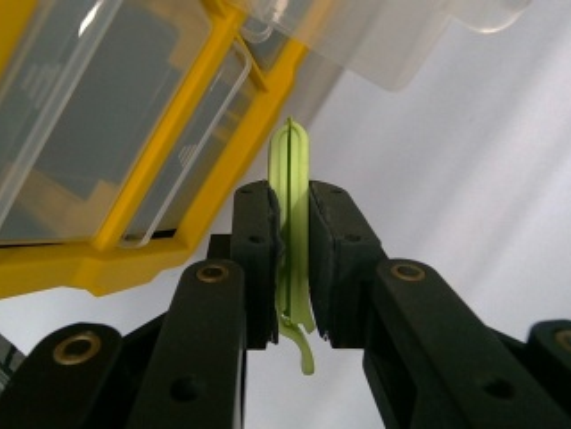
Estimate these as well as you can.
Prompt: Quick one: depth of the thin translucent green plastic clip at (291, 233)?
Response: about 10.6 centimetres

Prompt: Is point (11, 340) at less than 20 centimetres from the camera? Yes or no?
Response: no

Prompt: From the camera, how far is point (336, 40)?
Response: about 14.6 centimetres

Prompt: Find the distance between point (320, 260) and the camera.
Response: about 9.2 centimetres

Prompt: Is point (229, 344) farther from the camera than point (543, 92), or is it the other way around?
Response: point (543, 92)

Prompt: At what distance from the camera does point (341, 115) appear?
Response: about 27.9 centimetres

Prompt: distance from camera to point (398, 233)?
Response: about 27.1 centimetres

